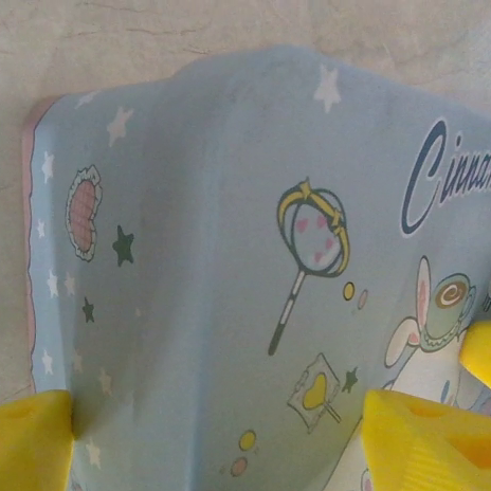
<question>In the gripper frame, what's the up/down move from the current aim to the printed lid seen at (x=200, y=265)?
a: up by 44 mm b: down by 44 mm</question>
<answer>a</answer>
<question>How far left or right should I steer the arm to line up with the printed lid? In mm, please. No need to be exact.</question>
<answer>left by 3 mm</answer>
